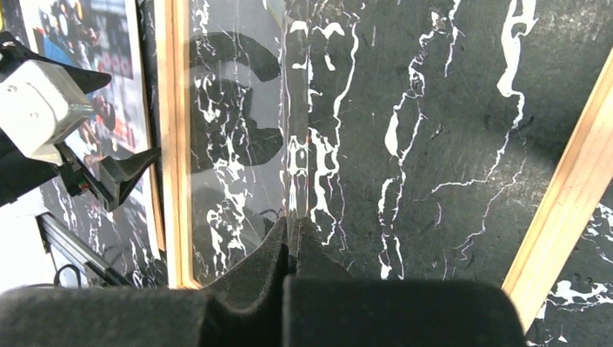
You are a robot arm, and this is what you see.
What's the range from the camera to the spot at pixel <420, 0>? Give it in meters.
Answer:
0.202 meters, roughly.
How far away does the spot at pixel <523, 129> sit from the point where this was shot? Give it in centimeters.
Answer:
I'd estimate 18.7 centimeters.
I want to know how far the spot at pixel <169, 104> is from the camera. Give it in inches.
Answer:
Maybe 13.5 inches.
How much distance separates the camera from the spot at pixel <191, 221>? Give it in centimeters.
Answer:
41.7 centimeters or so.
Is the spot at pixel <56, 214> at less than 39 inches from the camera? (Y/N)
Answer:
Y
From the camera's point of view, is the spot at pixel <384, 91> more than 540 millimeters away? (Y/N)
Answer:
N
